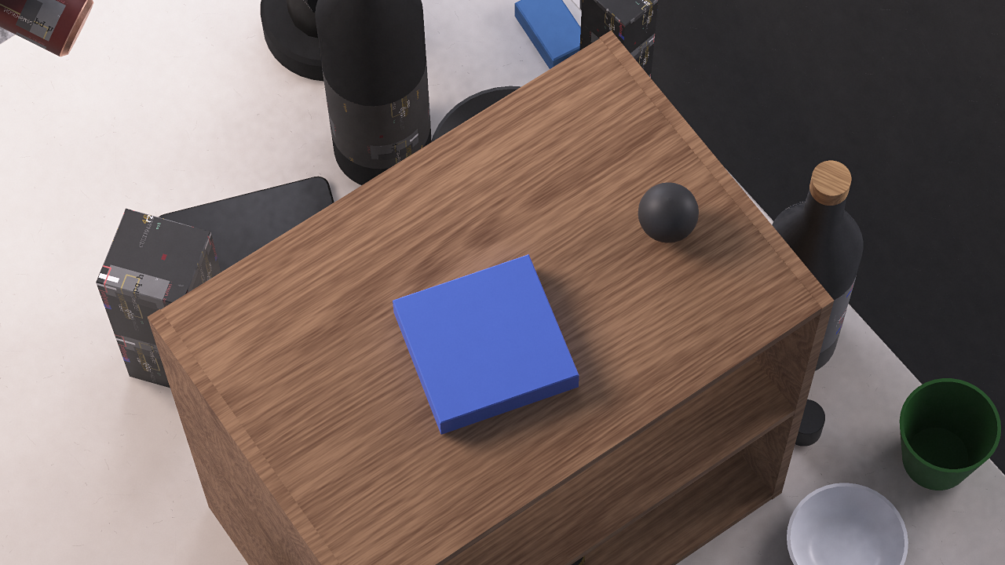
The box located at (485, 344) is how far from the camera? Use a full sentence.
In camera coordinates, the box located at (485, 344) has a depth of 1.79 meters.

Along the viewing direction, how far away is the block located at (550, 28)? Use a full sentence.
From the lens, the block located at (550, 28) is about 2.34 meters away.

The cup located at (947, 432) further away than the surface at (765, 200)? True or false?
false

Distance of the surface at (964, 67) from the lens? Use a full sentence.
Measured from the camera, the surface at (964, 67) is 2.41 meters away.

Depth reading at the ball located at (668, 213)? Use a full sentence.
The depth of the ball located at (668, 213) is 1.81 meters.

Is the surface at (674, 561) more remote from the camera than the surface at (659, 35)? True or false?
false

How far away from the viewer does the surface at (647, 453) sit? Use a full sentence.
The camera sees the surface at (647, 453) at a depth of 1.98 meters.

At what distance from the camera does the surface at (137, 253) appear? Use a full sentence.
In this image, the depth of the surface at (137, 253) is roughly 2.06 meters.

